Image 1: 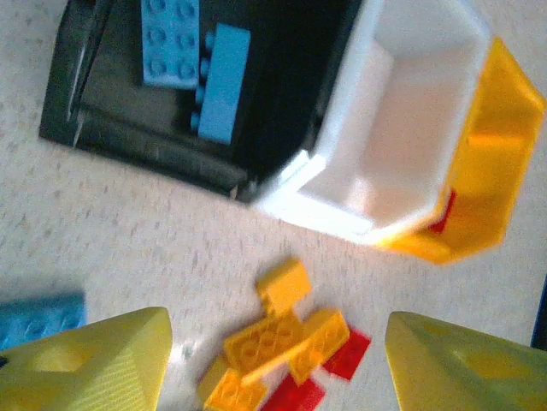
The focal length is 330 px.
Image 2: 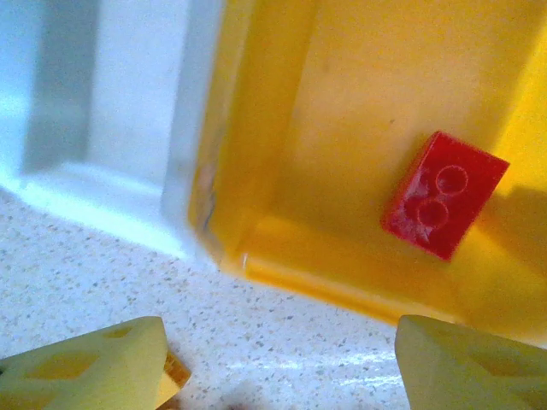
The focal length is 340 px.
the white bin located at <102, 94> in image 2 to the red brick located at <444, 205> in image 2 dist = 0.191 m
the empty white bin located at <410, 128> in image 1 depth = 0.269 m
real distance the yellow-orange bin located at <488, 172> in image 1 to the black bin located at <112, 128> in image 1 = 0.338 m
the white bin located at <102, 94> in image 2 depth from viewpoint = 0.195 m
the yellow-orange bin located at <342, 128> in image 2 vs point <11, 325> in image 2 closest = The yellow-orange bin located at <342, 128> in image 2
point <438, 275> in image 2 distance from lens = 0.160 m
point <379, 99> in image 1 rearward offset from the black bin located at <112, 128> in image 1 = 0.143 m
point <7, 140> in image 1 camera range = 0.173 m
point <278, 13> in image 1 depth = 0.234 m
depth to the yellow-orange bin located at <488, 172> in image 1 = 0.329 m
